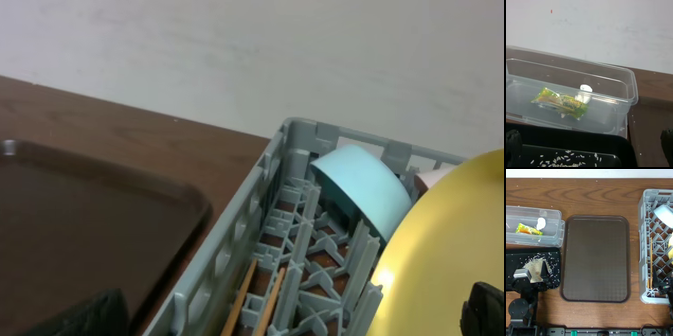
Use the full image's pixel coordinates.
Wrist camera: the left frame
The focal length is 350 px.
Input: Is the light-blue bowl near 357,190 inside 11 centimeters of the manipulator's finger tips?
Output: no
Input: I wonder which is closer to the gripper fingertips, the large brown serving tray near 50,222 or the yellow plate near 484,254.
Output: yellow plate
